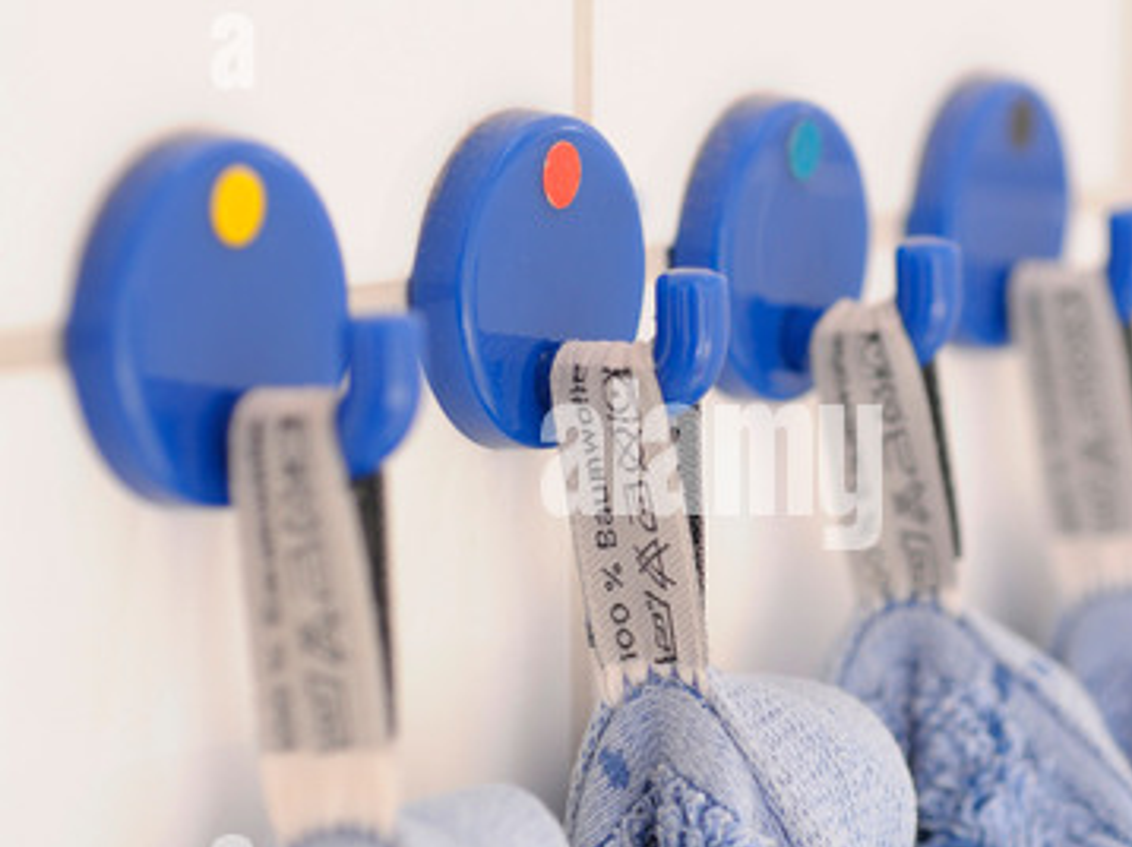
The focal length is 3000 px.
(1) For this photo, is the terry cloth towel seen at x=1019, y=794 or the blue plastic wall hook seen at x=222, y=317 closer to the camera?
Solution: The blue plastic wall hook, by the look of it.
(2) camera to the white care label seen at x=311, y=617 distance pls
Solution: About 36.6 cm.
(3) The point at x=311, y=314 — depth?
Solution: The point at x=311, y=314 sits about 38.8 cm away.
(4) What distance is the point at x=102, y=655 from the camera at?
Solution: Roughly 37.2 cm.
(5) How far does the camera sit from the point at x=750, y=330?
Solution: It's about 47.9 cm away.
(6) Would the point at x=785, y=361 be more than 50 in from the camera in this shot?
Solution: No
